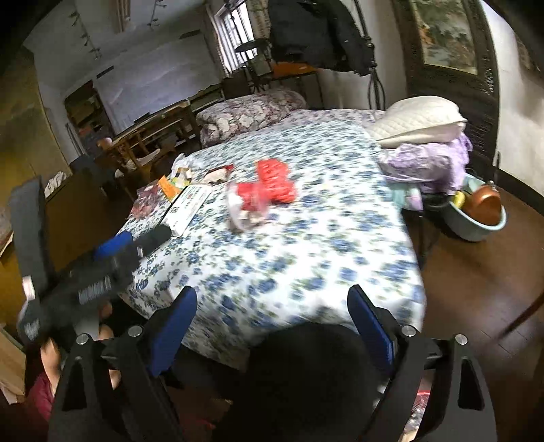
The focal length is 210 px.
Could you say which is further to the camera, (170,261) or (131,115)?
(131,115)

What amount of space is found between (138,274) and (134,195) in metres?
1.745

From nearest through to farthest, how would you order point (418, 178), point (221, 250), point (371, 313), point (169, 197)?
point (371, 313) → point (221, 250) → point (169, 197) → point (418, 178)

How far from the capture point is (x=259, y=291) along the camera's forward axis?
0.178m

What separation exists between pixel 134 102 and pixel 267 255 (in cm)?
364.4

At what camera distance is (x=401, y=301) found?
0.139m

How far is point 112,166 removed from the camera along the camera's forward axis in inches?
50.56

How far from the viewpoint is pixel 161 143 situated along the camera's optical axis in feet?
8.915

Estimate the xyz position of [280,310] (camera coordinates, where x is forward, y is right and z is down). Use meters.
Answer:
(0.164, 0.006, 0.064)

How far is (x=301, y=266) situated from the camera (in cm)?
18.6

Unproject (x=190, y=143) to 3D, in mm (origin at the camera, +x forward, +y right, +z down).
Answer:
(2744, -1227, -1311)

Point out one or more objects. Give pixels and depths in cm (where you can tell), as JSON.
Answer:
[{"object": "blue basin", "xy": [470, 229]}, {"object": "clear bag", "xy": [245, 209]}, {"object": "white box", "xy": [187, 209], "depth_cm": 29.1}, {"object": "red wrapper", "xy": [274, 180], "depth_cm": 25.4}, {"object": "white pillow", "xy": [418, 119], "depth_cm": 42.2}, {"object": "folded quilt", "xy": [248, 112], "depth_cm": 131.4}]

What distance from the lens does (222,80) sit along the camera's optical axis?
2809 mm

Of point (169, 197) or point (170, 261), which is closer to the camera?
point (170, 261)

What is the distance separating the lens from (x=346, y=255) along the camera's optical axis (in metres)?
0.180

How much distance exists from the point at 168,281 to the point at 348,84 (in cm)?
175.3

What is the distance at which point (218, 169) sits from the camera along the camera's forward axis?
1.148 feet

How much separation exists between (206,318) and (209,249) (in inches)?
3.17
